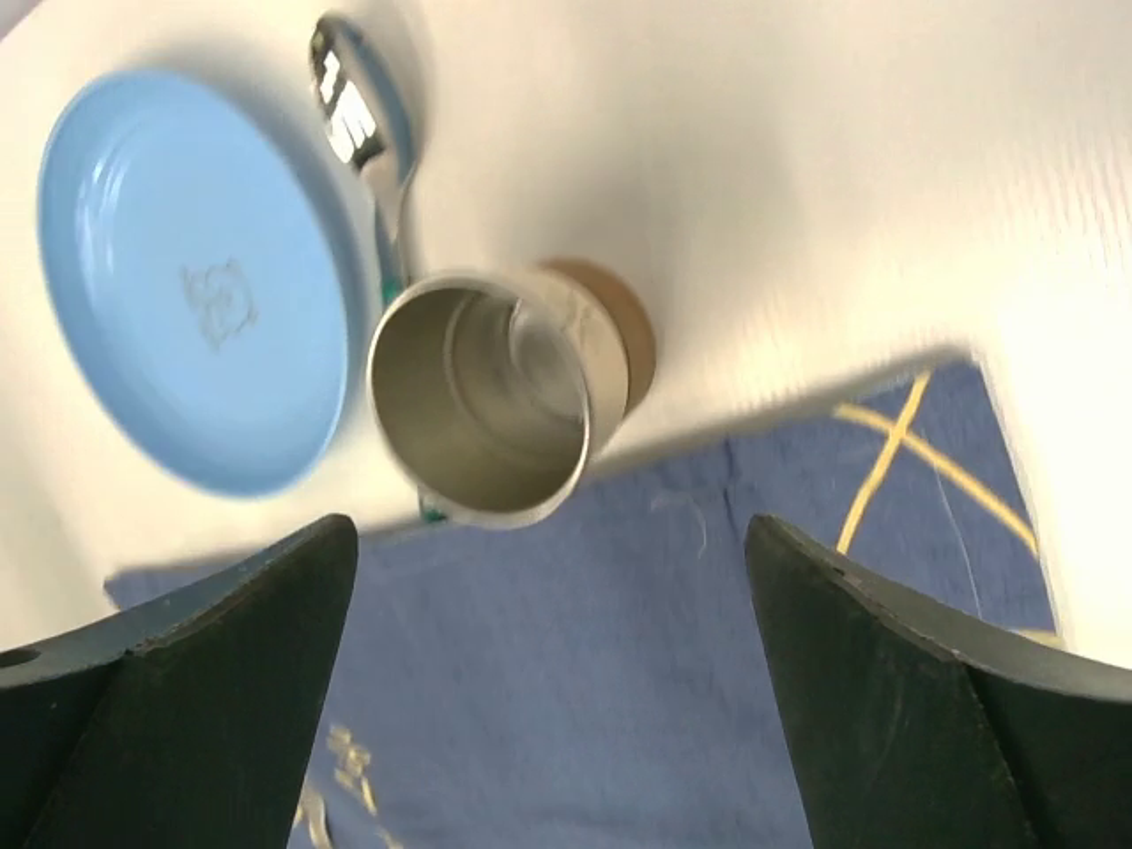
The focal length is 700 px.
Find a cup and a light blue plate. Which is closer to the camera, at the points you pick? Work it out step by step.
Cup: pixel (508, 372), depth ≈ 25.8 cm
Light blue plate: pixel (195, 283), depth ≈ 34.1 cm
Depths: 25.8 < 34.1
Closer: cup
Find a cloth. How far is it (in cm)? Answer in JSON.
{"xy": [552, 685], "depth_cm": 33.5}
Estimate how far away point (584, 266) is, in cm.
25.3
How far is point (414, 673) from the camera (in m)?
0.373
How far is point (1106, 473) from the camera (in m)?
0.211
